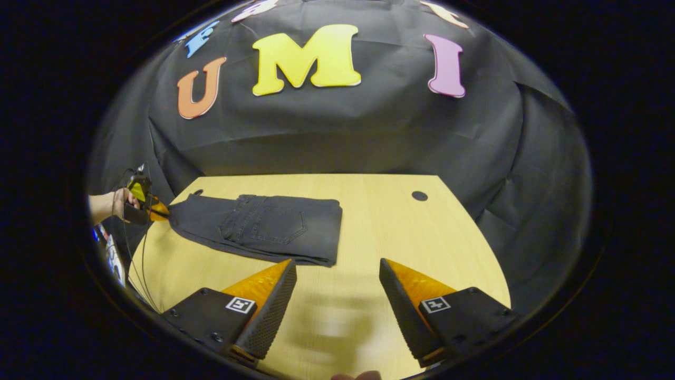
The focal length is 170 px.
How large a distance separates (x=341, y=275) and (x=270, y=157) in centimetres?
52.6

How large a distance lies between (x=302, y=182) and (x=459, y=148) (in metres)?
0.607

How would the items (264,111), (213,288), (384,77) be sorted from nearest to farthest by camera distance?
(213,288), (384,77), (264,111)

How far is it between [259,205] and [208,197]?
1.001 feet

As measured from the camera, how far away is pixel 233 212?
0.389 metres

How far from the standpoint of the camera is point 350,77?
39.6cm

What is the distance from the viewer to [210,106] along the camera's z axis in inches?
17.87

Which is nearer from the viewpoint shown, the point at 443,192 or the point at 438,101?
the point at 438,101

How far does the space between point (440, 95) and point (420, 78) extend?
9.0cm

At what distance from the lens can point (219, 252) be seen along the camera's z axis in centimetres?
33.3

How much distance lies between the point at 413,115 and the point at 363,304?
23.00 inches

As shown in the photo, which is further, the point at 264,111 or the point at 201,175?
the point at 201,175

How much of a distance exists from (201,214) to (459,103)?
0.964 m

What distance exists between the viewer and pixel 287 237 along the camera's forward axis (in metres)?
0.333

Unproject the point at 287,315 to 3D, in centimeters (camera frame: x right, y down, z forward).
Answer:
(-9.2, 25.0, 22.2)

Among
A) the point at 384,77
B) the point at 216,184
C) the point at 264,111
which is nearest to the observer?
the point at 384,77

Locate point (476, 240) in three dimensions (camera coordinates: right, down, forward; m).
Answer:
(0.376, 0.142, 0.327)

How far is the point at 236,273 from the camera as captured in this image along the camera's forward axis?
0.290 m

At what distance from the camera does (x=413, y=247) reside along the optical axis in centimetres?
34.8

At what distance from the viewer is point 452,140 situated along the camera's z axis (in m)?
0.476

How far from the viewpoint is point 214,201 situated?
473 millimetres

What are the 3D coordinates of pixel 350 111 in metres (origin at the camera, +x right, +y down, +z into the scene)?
(0.039, -0.292, 0.466)

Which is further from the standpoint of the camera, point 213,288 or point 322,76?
point 322,76
